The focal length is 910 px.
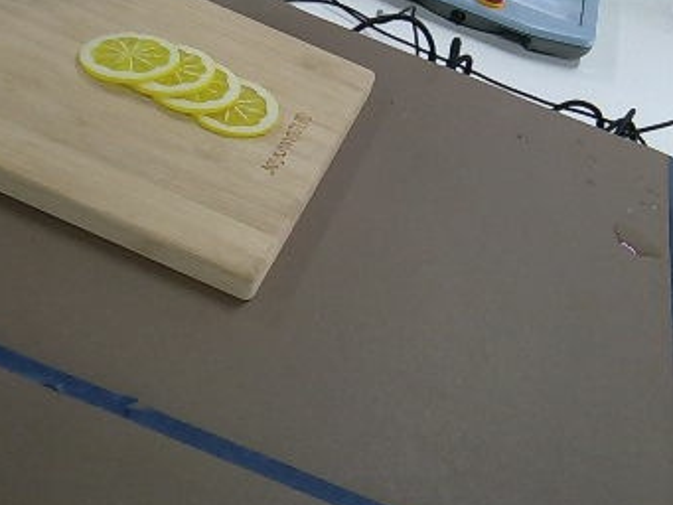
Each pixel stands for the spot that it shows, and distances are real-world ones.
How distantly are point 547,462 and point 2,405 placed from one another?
0.826 ft

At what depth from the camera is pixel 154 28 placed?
1.930ft

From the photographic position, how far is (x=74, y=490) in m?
0.365

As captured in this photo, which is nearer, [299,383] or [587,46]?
[299,383]

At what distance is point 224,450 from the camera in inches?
15.68

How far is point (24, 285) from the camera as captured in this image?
1.413ft

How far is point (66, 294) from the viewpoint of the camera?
0.434 meters

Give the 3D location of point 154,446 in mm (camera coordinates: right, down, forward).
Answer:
(-77, 82, 390)

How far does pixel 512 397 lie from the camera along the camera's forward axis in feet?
1.545

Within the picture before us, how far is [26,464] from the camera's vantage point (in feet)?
1.204

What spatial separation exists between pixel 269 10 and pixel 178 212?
0.830 feet

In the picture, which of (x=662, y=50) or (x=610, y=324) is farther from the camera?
(x=662, y=50)

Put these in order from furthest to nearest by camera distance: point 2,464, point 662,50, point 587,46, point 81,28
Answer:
point 662,50, point 587,46, point 81,28, point 2,464

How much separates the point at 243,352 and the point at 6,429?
0.114m

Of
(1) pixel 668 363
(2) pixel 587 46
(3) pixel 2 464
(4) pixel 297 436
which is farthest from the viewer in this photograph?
(2) pixel 587 46

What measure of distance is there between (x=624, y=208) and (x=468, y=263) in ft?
0.506

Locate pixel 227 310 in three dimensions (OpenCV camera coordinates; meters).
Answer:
(-0.054, 0.029, 0.457)

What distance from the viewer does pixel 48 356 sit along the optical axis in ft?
1.334

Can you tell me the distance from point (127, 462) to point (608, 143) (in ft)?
1.493

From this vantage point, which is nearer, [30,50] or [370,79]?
[30,50]

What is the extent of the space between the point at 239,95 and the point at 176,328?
0.177 meters

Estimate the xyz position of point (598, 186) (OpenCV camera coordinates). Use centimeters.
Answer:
(18.4, -4.6, 63.9)

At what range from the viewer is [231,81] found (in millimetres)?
555
